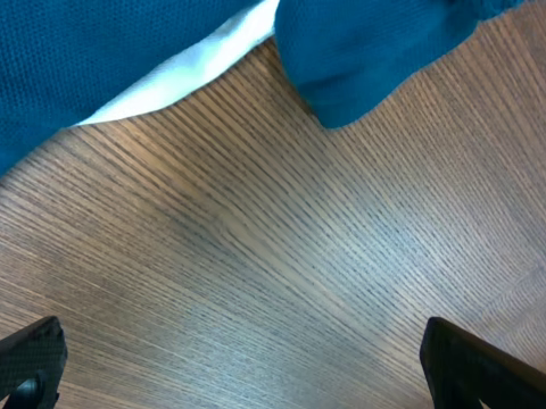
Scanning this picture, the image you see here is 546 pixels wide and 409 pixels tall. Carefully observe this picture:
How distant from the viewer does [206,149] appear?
12.8 centimetres

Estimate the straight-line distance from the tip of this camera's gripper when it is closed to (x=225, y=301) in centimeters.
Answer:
6.6

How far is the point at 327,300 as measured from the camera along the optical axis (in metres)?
0.177

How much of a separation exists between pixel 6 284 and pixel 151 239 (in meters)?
0.054

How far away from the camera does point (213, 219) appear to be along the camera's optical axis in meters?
0.140

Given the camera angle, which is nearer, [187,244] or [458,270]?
[187,244]

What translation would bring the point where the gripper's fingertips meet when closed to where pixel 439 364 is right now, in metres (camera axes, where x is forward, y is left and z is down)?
(-0.005, -0.047, 0.004)

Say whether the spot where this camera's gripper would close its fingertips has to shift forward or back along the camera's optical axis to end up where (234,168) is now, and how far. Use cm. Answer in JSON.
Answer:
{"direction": "forward", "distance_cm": 3.9}

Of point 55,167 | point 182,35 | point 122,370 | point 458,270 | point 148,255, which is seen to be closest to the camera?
point 182,35

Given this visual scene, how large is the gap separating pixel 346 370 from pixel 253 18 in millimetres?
182

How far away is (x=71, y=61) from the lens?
0.088m

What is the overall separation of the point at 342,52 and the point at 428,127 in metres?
0.073

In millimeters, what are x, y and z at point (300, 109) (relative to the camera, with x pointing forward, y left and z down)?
(132, -10, -34)

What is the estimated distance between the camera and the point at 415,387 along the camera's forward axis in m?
0.232

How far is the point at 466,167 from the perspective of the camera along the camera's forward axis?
0.168 metres

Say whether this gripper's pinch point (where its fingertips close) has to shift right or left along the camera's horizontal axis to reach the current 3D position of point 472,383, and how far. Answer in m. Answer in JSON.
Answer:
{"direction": "right", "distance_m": 0.049}

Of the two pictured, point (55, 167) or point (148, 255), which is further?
point (148, 255)

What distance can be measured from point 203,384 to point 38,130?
0.139m

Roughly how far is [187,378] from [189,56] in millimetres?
144

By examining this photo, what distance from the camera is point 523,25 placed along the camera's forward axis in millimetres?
146

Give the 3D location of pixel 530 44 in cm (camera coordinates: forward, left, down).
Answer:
(15.1, -10.1, -6.3)

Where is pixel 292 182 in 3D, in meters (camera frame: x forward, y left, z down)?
(0.144, -0.007, -0.009)

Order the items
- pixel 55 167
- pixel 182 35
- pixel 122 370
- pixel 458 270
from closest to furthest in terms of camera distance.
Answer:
pixel 182 35 < pixel 55 167 < pixel 122 370 < pixel 458 270

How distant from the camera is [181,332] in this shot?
0.159 metres

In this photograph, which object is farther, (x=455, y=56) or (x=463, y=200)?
(x=463, y=200)

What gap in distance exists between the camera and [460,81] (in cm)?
14.8

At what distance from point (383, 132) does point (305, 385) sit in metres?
0.139
